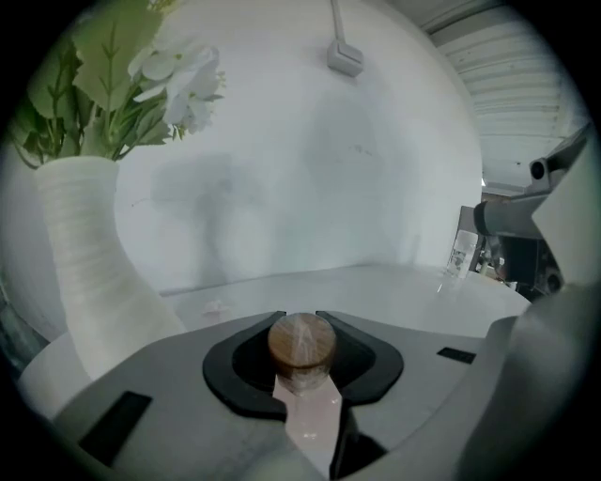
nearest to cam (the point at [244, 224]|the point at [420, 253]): the point at [244, 224]
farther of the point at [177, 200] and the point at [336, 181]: the point at [336, 181]
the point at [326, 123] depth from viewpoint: 27.3 cm
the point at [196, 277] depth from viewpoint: 28.3 cm
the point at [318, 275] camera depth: 35.6 cm
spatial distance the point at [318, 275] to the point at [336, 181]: 23.8 cm
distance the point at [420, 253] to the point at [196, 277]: 80.4 cm
